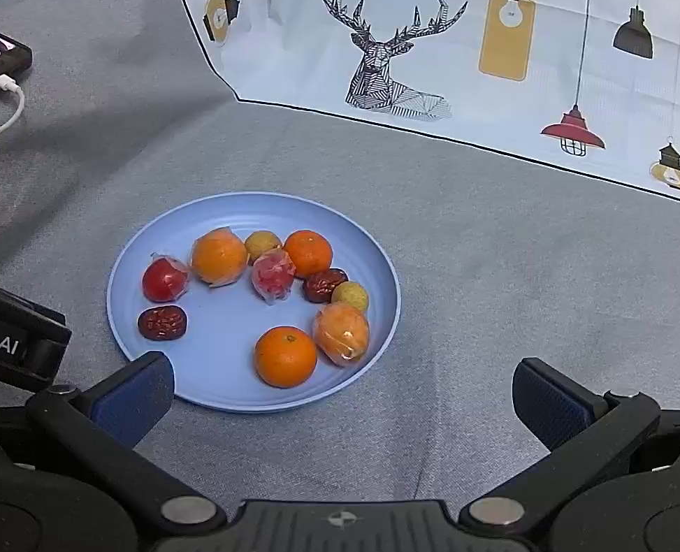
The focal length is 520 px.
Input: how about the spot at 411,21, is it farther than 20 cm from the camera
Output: Yes
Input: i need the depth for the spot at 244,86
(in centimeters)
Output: 58.4 cm.
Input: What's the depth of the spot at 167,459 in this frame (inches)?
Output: Roughly 10.8 in from the viewpoint.
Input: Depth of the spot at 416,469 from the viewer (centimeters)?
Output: 28.1 cm from the camera.
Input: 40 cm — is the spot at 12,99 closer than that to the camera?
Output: Yes
